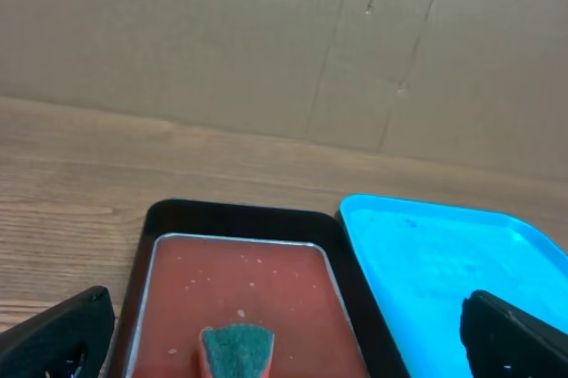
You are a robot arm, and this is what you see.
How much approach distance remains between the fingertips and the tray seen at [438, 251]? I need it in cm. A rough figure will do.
28 centimeters.

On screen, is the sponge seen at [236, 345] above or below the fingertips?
Below.

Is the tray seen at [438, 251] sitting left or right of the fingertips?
Right.

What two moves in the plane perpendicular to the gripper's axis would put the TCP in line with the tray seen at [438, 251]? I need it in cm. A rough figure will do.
Right by 18 centimeters, down by 19 centimeters.

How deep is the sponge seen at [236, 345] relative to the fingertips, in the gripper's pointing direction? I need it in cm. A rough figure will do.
10 centimeters.

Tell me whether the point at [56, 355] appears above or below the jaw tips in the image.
Below.

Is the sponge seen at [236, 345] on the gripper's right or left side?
Left.

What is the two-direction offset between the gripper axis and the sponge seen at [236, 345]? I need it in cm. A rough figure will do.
Left by 3 centimeters, down by 14 centimeters.

